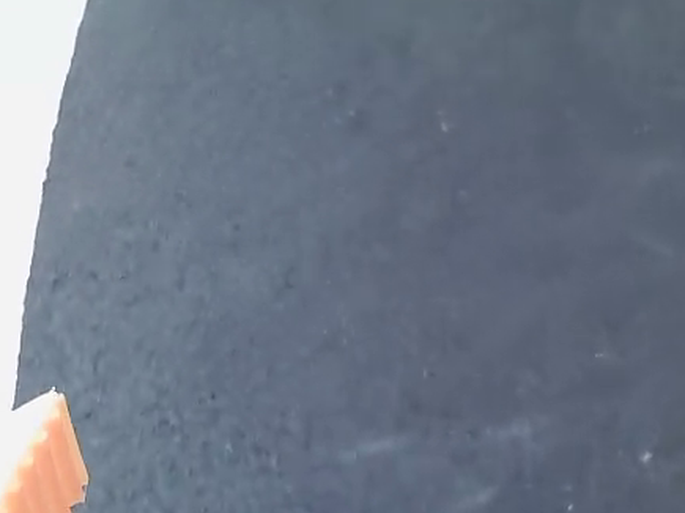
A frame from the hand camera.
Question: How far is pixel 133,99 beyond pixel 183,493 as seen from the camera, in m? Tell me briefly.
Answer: Pixel 133,99 is farther by 0.129 m.

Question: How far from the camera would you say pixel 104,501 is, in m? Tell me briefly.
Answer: Maybe 0.360 m.

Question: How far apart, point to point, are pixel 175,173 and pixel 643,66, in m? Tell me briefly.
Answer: About 0.249 m apart.

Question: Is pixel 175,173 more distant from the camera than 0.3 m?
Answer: Yes.

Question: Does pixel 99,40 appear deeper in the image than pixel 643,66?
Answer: Yes.

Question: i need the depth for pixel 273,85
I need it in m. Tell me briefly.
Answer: 0.463 m.

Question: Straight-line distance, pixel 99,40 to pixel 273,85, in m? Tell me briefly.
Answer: My estimate is 0.141 m.

